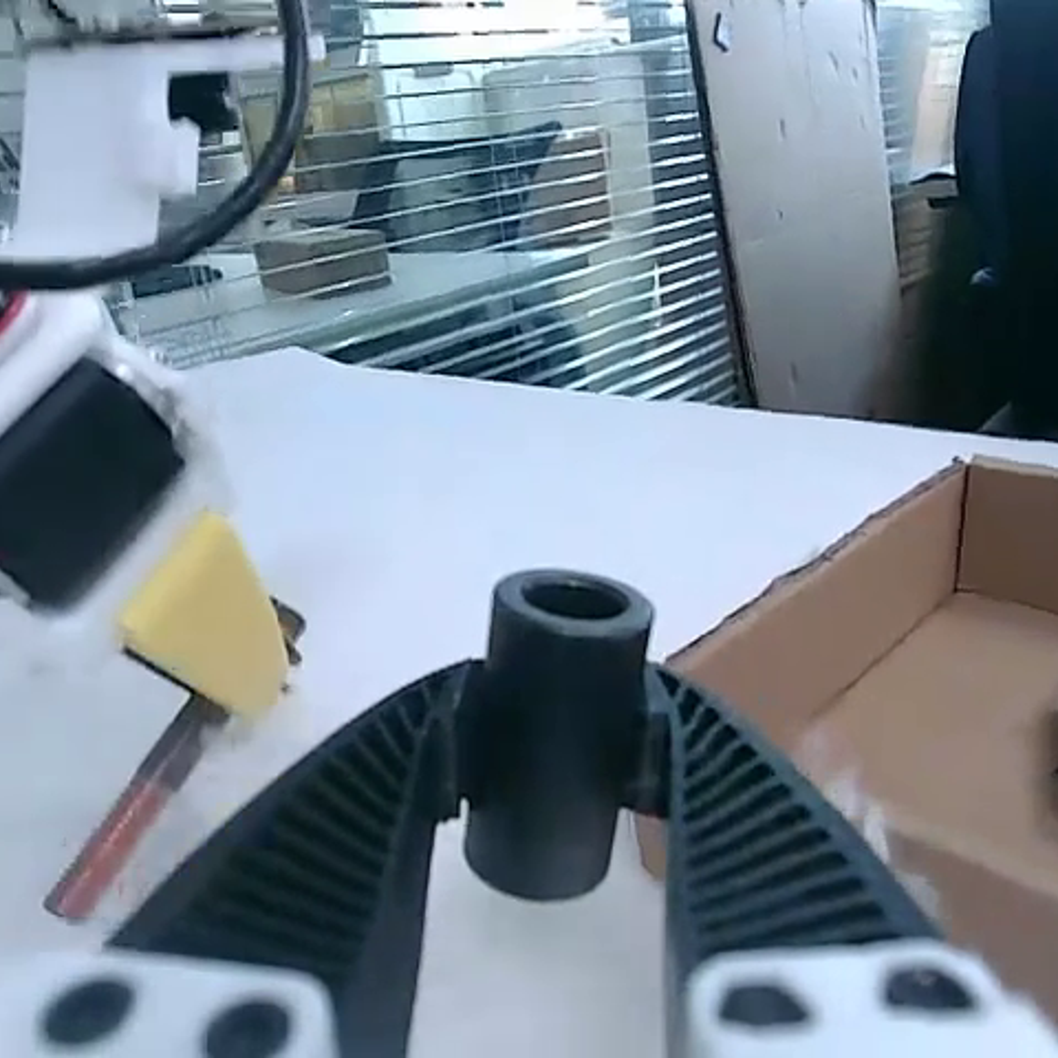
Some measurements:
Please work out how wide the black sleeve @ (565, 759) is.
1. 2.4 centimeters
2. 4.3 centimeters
1.
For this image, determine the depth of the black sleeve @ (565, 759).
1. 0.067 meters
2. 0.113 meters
2.
